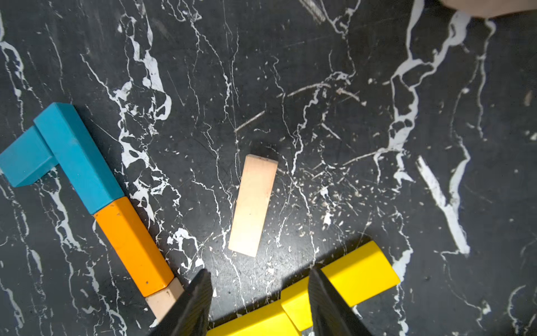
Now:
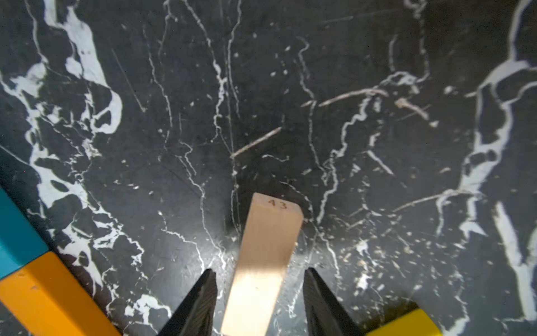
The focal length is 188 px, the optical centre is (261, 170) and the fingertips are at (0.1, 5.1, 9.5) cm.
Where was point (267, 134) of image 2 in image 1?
[256, 116]
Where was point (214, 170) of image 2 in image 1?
[224, 140]
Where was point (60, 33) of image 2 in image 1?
[141, 64]
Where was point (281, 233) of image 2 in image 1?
[264, 176]
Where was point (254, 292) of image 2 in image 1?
[248, 217]
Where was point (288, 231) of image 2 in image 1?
[268, 174]
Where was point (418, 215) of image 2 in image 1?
[362, 167]
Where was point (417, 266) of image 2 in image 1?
[366, 207]
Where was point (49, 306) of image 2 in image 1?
[125, 227]
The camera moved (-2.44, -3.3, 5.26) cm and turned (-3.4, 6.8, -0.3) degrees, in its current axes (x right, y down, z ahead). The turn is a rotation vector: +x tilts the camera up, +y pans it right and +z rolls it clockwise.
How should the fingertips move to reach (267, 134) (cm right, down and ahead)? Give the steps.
Same point in image 1: (256, 116)
Lens distortion: small
Corrected for the turn = (256, 116) rotated by (3.4, -6.8, 0.3) degrees = (233, 103)
Disparity in x = 233 - 267 = -34 px
Pixels from centre = 233 - 261 = -28 px
Depth = (focal length * move right - pixels from centre * move ahead) / disparity = (188 * (-2.44) - (-28) * 5.26) / (-34) = (-458.72 - (-147.28)) / (-34) = -311.44 / (-34) = 9.2 cm
Right of the camera ≈ 0.3 cm
Down from the camera ≈ -1.6 cm
Offset = (right, down, depth) - fingertips = (0.3, -1.6, 9.2) - (0.1, 5.1, 9.5) = (0.2, -6.7, -0.3) cm
Between the fingers? no
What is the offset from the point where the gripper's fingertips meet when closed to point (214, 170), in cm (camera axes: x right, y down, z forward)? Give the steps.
Same point in image 1: (224, 140)
Lens distortion: small, but non-square pixels can throw off triangulation
Depth by eye ≈ 10.0 cm
Right of the camera = (x - centre x) * depth / focal length = (214 - 261) * 10.0 / 188 = -2.5 cm
Down from the camera = (y - centre y) * depth / focal length = (170 - 170) * 10.0 / 188 = 0.0 cm
Offset = (right, down, depth) - fingertips = (-2.5, 0.0, 10.0) - (0.1, 5.1, 9.5) = (-2.6, -5.1, 0.5) cm
Between the fingers? no
